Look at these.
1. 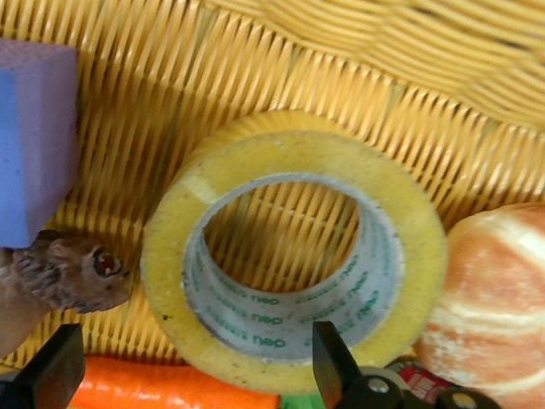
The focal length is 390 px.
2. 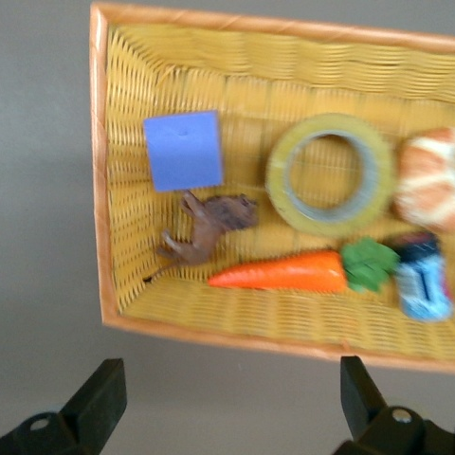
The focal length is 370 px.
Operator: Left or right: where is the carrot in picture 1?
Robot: Left
